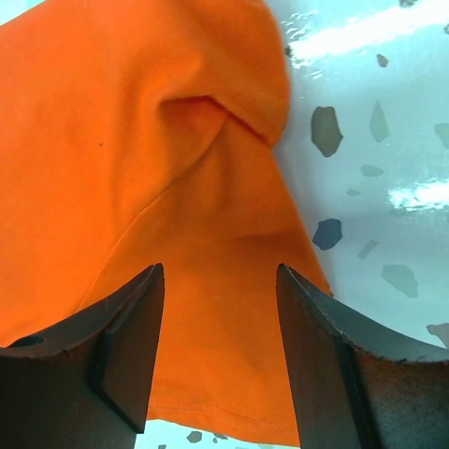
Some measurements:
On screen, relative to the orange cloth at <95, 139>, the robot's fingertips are lower.
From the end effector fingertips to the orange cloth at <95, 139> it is 0.09m.
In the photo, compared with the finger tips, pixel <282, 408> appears lower.
